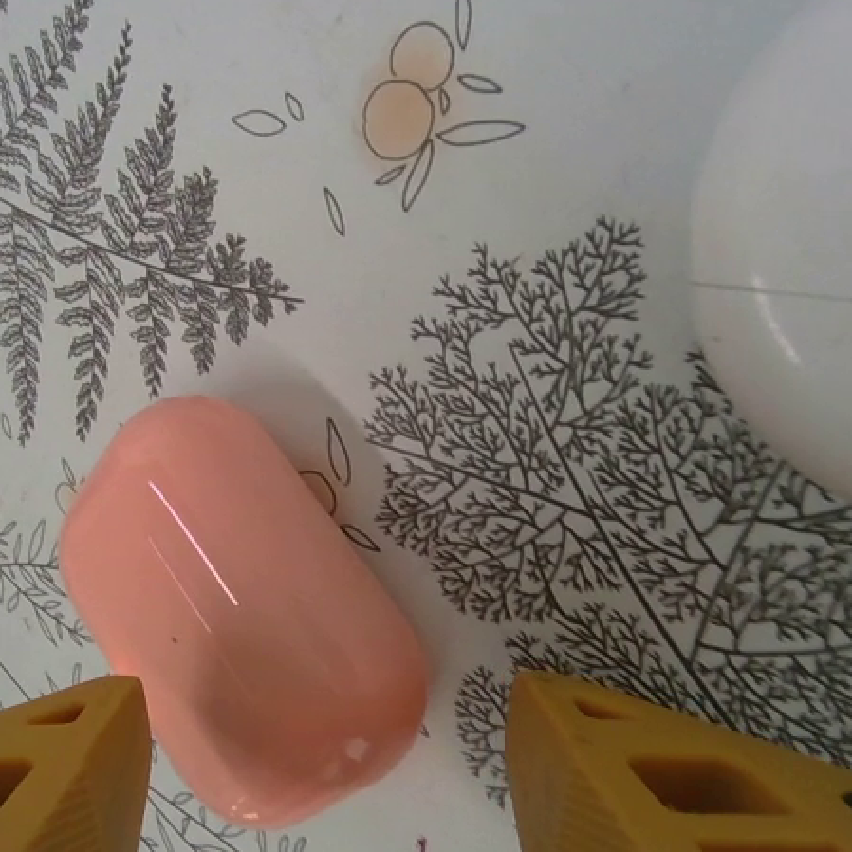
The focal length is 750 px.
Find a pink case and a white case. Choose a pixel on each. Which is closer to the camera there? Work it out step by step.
Pink case: at (249, 615), depth: about 9.8 cm
White case: at (835, 253), depth: about 5.7 cm
Depths: 5.7 < 9.8
Closer: white case
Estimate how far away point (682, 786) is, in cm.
7.3
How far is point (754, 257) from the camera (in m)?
0.061
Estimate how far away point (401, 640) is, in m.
0.097
